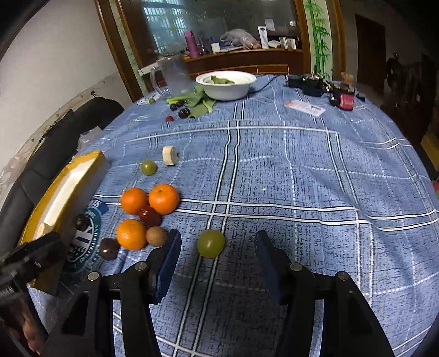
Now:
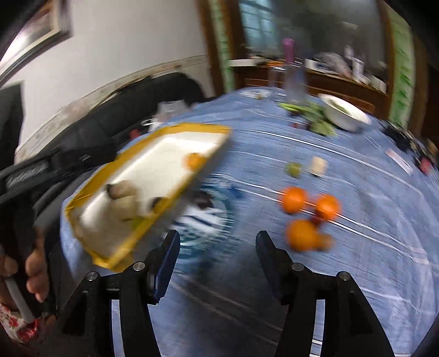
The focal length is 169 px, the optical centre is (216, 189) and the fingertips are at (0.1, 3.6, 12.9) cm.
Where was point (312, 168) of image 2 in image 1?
[163, 160]
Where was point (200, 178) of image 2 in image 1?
[77, 205]
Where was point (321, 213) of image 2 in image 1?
[153, 206]
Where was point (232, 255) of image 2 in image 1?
[94, 262]
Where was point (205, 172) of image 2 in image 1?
[81, 198]
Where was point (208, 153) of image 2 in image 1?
[79, 180]
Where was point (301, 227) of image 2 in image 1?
[122, 227]
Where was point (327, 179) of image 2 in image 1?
[182, 163]
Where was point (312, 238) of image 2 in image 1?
[136, 237]
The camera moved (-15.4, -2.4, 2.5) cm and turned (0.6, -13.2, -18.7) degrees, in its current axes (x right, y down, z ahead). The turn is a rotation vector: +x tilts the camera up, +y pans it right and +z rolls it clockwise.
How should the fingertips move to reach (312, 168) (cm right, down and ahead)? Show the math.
Same point in image 1: (163, 160)
Lens distortion: too large to triangulate
Estimated depth ≈ 23.0 cm
Right of the camera ≈ 14.8 cm
Down from the camera ≈ -3.2 cm
From the fingertips = (right, down, depth) - fingertips = (14.8, -3.2, 23.0) - (0.1, 3.6, 12.9) = (14.7, -6.8, 10.1) cm
If I closed now, would that point be between the fingertips? no
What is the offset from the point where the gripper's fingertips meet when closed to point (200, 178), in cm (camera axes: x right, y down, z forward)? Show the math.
Same point in image 1: (77, 205)
Lens distortion: too large to triangulate
Estimated depth ≈ 23.5 cm
Right of the camera = (x - centre x) × depth / focal length = (200 - 216) × 23.5 / 169 = -2.2 cm
Down from the camera = (y - centre y) × depth / focal length = (178 - 189) × 23.5 / 169 = -1.5 cm
From the fingertips = (right, down, depth) - fingertips = (-2.2, -1.5, 23.5) - (0.1, 3.6, 12.9) = (-2.3, -5.1, 10.6) cm
If I closed now, would that point be between the fingertips? no
